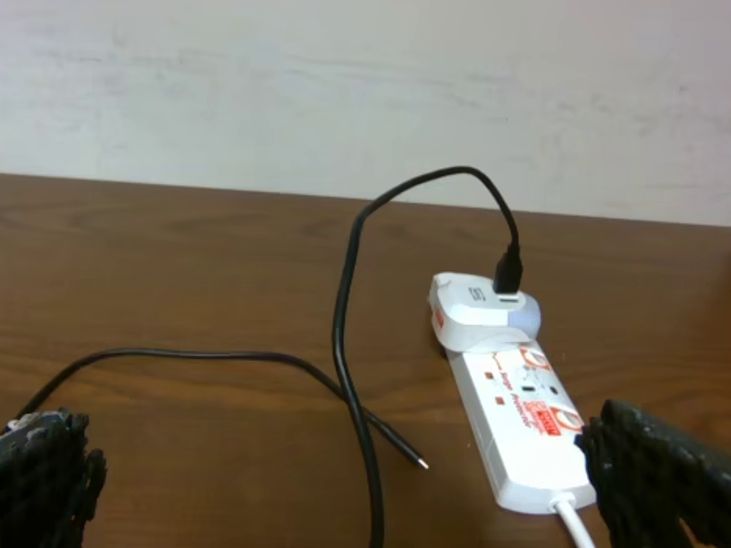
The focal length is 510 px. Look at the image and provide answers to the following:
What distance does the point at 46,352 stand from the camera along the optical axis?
32.5cm

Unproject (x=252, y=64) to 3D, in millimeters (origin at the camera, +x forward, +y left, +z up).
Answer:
(520, 119, 220)

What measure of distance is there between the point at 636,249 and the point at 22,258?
606mm

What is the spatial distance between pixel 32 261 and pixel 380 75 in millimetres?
384

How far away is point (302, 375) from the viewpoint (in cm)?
34.1

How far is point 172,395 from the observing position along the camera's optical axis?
30.9 cm

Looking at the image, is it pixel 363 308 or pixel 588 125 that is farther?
pixel 588 125

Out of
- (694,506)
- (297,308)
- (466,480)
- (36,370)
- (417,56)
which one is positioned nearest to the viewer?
(694,506)

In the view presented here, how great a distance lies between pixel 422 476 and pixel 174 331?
200 millimetres

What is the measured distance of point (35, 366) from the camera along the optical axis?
1.026ft

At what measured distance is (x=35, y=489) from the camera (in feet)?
0.245

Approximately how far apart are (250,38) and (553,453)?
0.461 m

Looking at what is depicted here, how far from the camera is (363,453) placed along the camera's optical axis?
11.32 inches

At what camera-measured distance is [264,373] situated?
1.106ft

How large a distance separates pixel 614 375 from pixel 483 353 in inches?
4.30

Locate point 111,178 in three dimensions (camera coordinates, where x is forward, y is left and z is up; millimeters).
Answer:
(569, 298, 112)

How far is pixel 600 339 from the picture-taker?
16.45 inches

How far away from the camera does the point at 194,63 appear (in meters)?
0.513

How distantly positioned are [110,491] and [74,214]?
334 millimetres

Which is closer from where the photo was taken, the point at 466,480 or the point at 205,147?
the point at 466,480

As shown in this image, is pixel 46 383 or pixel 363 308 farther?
pixel 363 308

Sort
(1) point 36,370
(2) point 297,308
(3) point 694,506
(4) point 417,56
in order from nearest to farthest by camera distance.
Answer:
(3) point 694,506 → (1) point 36,370 → (2) point 297,308 → (4) point 417,56

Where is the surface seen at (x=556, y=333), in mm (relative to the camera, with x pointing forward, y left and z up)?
(419, -152, -47)
